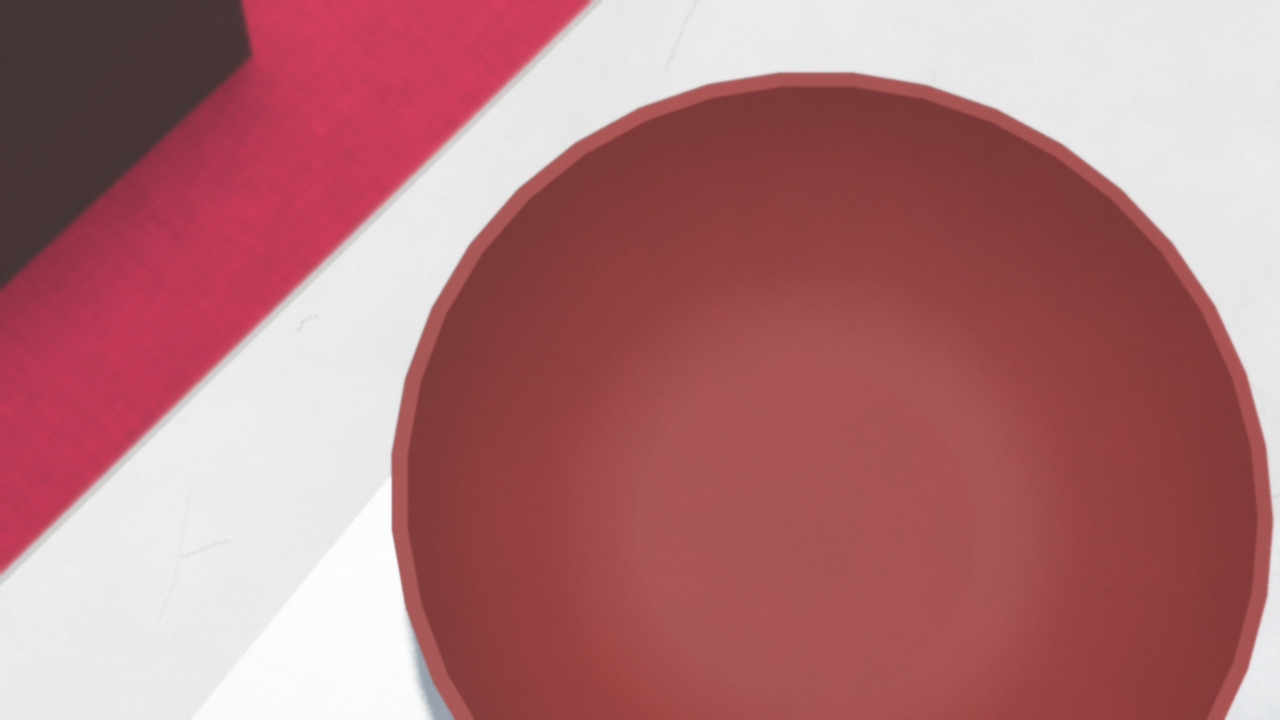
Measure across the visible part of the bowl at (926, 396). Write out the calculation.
Actual size ≈ 15.9 cm
Edge pixels: (401, 396), (1252, 396)
Apparent size = 1252 - 401 = 851 px
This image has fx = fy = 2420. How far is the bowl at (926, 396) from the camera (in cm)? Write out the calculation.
Distance = focal length × actual size / apparent size = 2420 × 15.9 / 851 = 45.2 cm
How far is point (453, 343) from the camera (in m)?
0.452
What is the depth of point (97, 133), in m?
1.208
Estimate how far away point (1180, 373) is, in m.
0.467
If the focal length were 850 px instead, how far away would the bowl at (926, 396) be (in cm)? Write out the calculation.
Distance = focal length × actual size / apparent size = 850 × 15.9 / 851 = 15.9 cm
